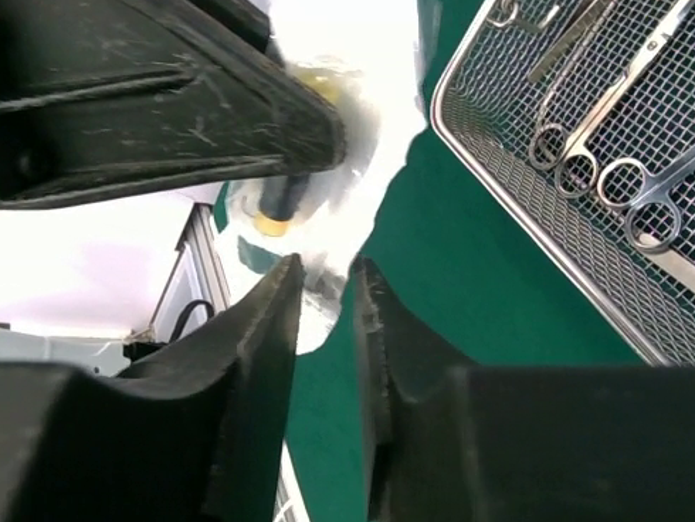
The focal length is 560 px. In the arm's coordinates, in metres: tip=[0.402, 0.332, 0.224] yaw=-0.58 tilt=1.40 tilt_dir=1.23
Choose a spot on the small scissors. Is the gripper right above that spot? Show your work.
Small scissors: pixel (654, 189)
Spot straight below the gripper: (327, 267)
Error right in the picture ≈ 0.007 m
Error up in the picture ≈ 0.072 m
Picture right, in the arm's axes = (cos(yaw), sin(yaw)) = (cos(-0.58), sin(-0.58)) = (0.836, -0.548)
Picture up, in the arm's axes = (-sin(yaw), cos(yaw)) = (0.548, 0.836)
Move = error right × picture right + error up × picture up = 0.007 × (0.836, -0.548) + 0.072 × (0.548, 0.836) = (0.045, 0.056) m
Goal = tip + move = (0.402, 0.332) + (0.045, 0.056) = (0.447, 0.388) m
Distance to move = √(0.045² + 0.056²) = 0.072 m
Lined up (within 0.02 m)? 0.072 ≥ 0.02, so no
